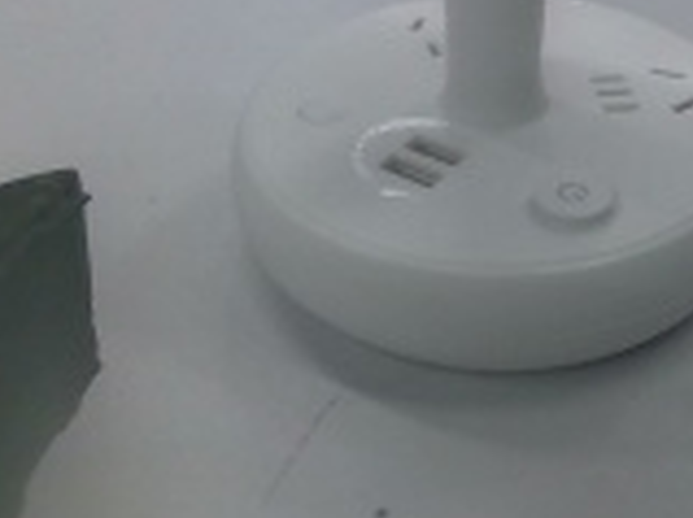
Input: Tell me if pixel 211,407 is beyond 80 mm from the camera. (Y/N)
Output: Y
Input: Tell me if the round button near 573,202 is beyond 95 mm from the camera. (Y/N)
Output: Y
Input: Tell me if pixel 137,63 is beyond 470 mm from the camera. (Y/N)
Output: N
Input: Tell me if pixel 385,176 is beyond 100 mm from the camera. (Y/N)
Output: Y
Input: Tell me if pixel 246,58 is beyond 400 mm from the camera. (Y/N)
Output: N
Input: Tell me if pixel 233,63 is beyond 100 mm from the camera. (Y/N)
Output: Y
